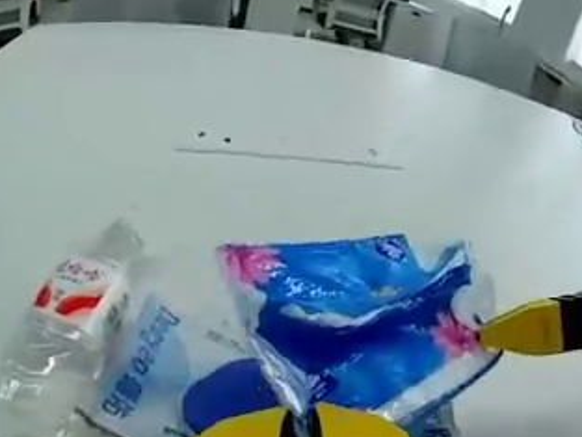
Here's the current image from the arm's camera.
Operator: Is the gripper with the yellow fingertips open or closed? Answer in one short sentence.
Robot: The gripper is open, with its yellow fingertips apart.
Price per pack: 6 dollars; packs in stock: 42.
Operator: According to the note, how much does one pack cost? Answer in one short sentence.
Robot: One pack costs 6 dollars.
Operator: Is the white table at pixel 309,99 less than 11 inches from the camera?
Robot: No.
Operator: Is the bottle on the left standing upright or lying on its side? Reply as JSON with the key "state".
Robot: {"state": "lying on its side"}
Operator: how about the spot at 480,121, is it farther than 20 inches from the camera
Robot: Yes.
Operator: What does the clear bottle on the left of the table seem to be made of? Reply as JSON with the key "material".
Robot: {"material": "plastic"}
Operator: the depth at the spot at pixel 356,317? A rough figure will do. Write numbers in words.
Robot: Seven inches.
